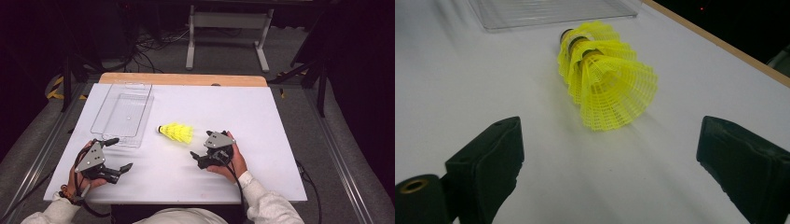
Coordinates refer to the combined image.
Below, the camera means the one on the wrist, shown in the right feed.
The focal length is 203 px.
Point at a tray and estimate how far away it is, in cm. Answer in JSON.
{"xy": [548, 11], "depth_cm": 30.4}
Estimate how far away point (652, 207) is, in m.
0.14
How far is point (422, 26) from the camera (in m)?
0.22
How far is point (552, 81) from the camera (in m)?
0.20
